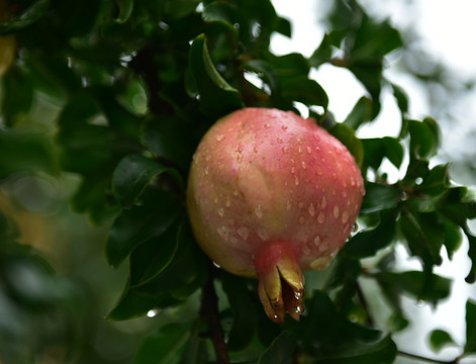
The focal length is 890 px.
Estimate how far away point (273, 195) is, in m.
0.38
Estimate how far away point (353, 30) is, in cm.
51.4
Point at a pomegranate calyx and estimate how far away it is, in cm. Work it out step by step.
Position in the image: (280, 281)
Edge pixels: (273, 243), (283, 321)
Span in the image = sqrt((283 - 273)**2 + (321 - 243)**2) = 79 px
Actual span ~ 3.3 cm
Depth = focal length * actual span / span in the image = 890 * 3.3 / 79 = 37.2 cm
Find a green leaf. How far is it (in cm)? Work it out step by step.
Position in the image: (211, 82)
Edge pixels: (193, 40), (225, 113)
Span in the image = sqrt((225 - 193)**2 + (113 - 40)**2) = 80 px
Actual span ~ 3.8 cm
Depth = focal length * actual span / span in the image = 890 * 3.8 / 80 = 42.3 cm
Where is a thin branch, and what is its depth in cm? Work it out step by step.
Position in the image: (365, 304)
Edge pixels: (356, 281), (373, 327)
Span in the image = sqrt((373 - 356)**2 + (327 - 281)**2) = 49 px
Actual span ~ 2.8 cm
Depth = focal length * actual span / span in the image = 890 * 2.8 / 49 = 50.9 cm
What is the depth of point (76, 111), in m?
0.53
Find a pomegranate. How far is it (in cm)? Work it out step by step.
Position in the image: (272, 201)
Edge pixels: (256, 108), (292, 316)
Span in the image = sqrt((292 - 256)**2 + (316 - 108)**2) = 211 px
Actual span ~ 9.2 cm
Depth = focal length * actual span / span in the image = 890 * 9.2 / 211 = 38.8 cm
